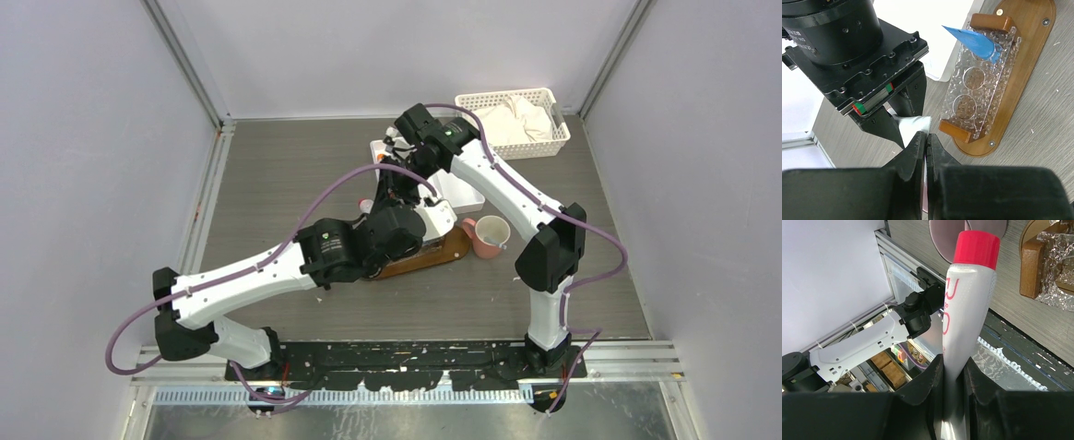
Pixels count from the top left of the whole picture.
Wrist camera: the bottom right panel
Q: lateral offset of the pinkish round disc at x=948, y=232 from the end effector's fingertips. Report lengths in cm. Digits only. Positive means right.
-1.0
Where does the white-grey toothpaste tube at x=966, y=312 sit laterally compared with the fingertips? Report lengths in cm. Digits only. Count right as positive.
0.9
